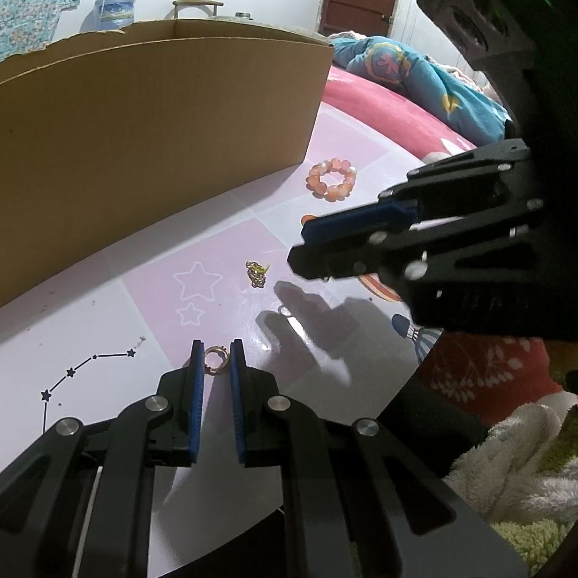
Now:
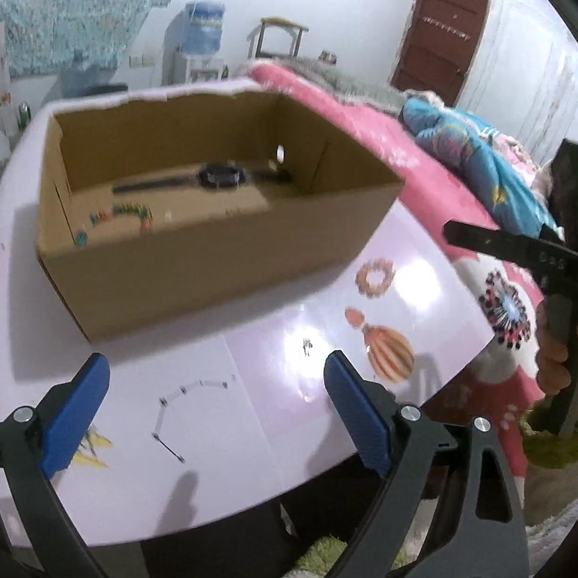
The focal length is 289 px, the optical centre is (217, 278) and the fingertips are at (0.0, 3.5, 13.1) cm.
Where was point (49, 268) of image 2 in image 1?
out of view
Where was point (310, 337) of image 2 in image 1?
[256, 257]
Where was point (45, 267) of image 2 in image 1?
out of view
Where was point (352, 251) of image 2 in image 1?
[293, 148]
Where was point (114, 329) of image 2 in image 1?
out of view
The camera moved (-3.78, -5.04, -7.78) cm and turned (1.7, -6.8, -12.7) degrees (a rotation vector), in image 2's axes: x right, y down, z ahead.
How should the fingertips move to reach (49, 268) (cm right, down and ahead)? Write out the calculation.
In image 1: out of view, so can't triangulate
Estimated depth ≈ 13.3 cm
Right of the camera ≈ -8.8 cm
Down from the camera ≈ -0.5 cm
Offset = (right, down, depth) - fingertips = (-8.8, -0.5, 13.3) - (0.0, 3.5, 13.1) = (-8.8, -4.0, 0.2) cm
Between the fingers? no
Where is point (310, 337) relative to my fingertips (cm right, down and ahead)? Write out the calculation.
In image 1: (256, 257)
Lens distortion: small
Corrected for the turn = (256, 257) rotated by (-1.7, 6.8, 12.7) degrees = (294, 278)
Disparity in y = 278 - 337 = -59 px
Pixels from centre = 278 - 278 = 0 px
Depth = (focal length * move down - pixels from centre * move ahead) / disparity = (289 * (-5.04) - 0 * (-7.78)) / (-59) = (-1456.56 - 0) / (-59) = -1456.56 / (-59) = 24.7 cm
Right of the camera ≈ 8.4 cm
Down from the camera ≈ 5.3 cm
Offset = (right, down, depth) - fingertips = (8.4, 5.3, 24.7) - (0.0, 3.5, 13.1) = (8.4, 1.8, 11.6) cm
Between the fingers? no
